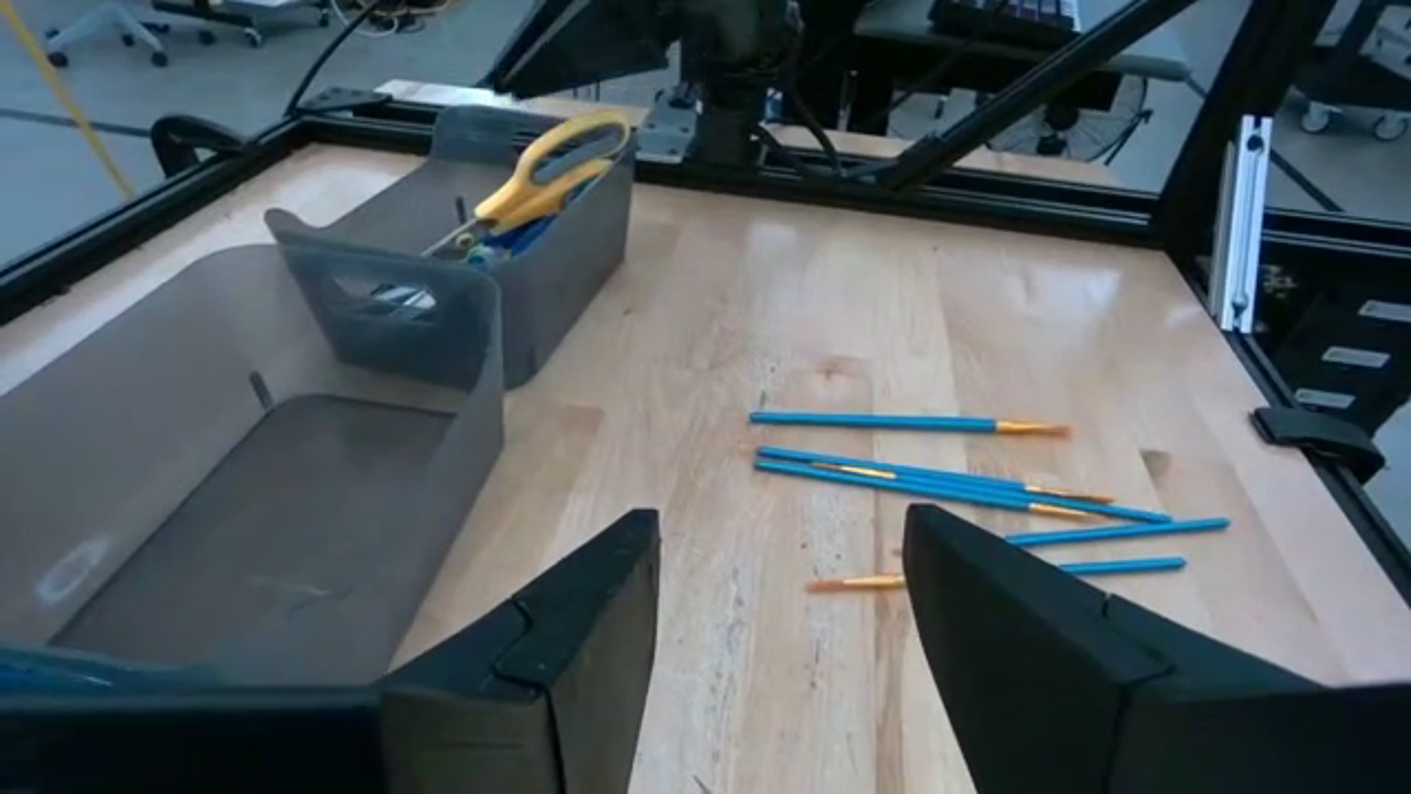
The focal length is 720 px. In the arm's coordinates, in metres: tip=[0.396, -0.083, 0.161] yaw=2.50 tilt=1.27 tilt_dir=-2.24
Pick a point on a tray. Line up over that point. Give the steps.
Tray: at (375, 475)
Going straight down, the gripper lands: below the image
Gap right in the image ≈ -0.151 m
Gap up in the image ≈ 0.167 m
Image right, in the arm's axes = (cos(yaw), sin(yaw)) = (cos(2.50), sin(2.50)) = (-0.801, 0.598)
Image up, in the arm's axes = (-sin(yaw), cos(yaw)) = (-0.598, -0.801)
Move = gap right * image right + gap up * image up = -0.151 * (-0.801, 0.598) + 0.167 * (-0.598, -0.801) = (0.021, -0.224) m
Goal = tip + move = (0.396, -0.083) + (0.021, -0.224) = (0.417, -0.307) m
Length of the move = sqrt(0.021^2 + (-0.224)^2) = 0.225 m
Lined up to begin with (within 0.02 m)? 0.225 >= 0.02, so no
